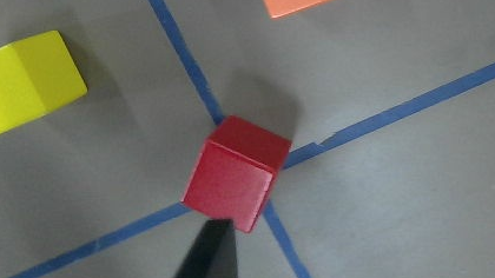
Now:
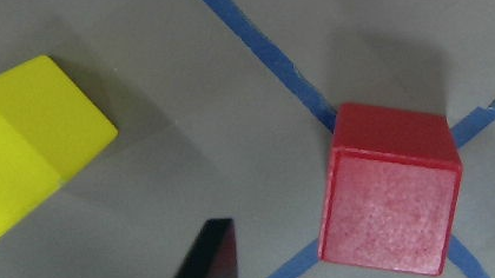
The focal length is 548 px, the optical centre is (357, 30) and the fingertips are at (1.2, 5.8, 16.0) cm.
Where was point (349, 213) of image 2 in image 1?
[206, 181]
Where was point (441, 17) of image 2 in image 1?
[303, 80]
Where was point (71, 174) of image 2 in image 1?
[52, 109]
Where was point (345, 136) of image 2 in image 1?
[218, 134]
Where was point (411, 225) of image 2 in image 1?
[240, 199]
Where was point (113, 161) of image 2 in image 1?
[79, 109]
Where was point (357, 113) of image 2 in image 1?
[234, 124]
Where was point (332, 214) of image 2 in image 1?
[195, 179]
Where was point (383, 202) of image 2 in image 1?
[227, 180]
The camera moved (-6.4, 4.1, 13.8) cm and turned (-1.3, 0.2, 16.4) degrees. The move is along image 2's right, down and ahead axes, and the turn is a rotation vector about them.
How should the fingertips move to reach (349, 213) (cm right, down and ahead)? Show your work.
In image 1: (206, 181)
Lens distortion: small
With the camera's turn undone = (206, 181) rotated by (1.3, -0.2, -16.4) degrees = (252, 204)
Parallax in x = 252 - 349 = -97 px
Pixels from centre = 252 - 357 = -105 px
Depth = (focal length * move right - pixels from centre * move ahead) / parallax = (548 * (-6.4) - (-105) * 13.8) / (-97) = (-3507.2 - (-1449)) / (-97) = -2058.2 / (-97) = 21.2 cm
Right of the camera = (x - centre x) * depth / focal length = (349 - 357) * 21.2 / 548 = -0.3 cm
Down from the camera = (y - centre y) * depth / focal length = (213 - 30) * 21.2 / 548 = 7.1 cm
From the fingertips = (right, down, depth) - fingertips = (-0.3, 7.1, 21.2) - (1.2, 5.8, 16.0) = (-1.5, 1.3, 5.2) cm
Would the fingertips close on that exact spot? no
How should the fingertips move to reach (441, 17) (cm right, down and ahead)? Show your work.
In image 1: (303, 80)
Lens distortion: small
With the camera's turn undone = (303, 80) rotated by (1.3, -0.2, -16.4) degrees = (316, 81)
Parallax in x = 316 - 441 = -125 px
Pixels from centre = 316 - 357 = -41 px
Depth = (focal length * move right - pixels from centre * move ahead) / parallax = (548 * (-6.4) - (-41) * 13.8) / (-125) = (-3507.2 - (-565.8)) / (-125) = -2941.4 / (-125) = 23.5 cm
Right of the camera = (x - centre x) * depth / focal length = (441 - 357) * 23.5 / 548 = 3.6 cm
Down from the camera = (y - centre y) * depth / focal length = (17 - 30) * 23.5 / 548 = -0.6 cm
From the fingertips = (right, down, depth) - fingertips = (3.6, -0.6, 23.5) - (1.2, 5.8, 16.0) = (2.4, -6.4, 7.5) cm
Would the fingertips close on that exact spot? no
